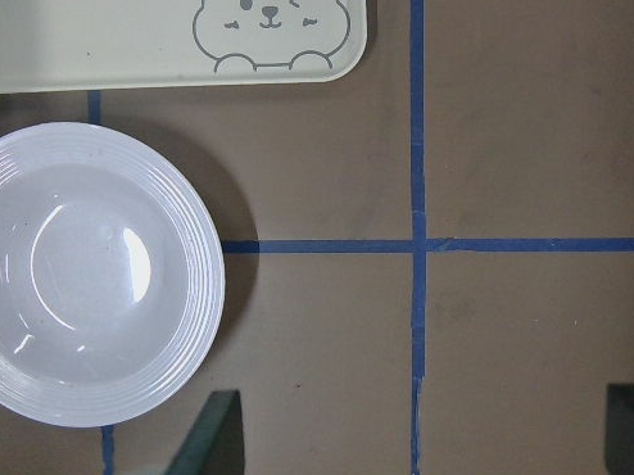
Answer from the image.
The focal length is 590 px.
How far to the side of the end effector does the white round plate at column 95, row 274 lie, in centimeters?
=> 22.7 centimeters to the left
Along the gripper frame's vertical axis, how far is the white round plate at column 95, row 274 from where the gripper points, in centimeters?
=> 3.7 centimeters down
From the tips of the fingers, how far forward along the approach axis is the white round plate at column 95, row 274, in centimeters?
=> roughly 29.2 centimeters
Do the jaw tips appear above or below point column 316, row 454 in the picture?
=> above
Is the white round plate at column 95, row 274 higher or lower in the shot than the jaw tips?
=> higher
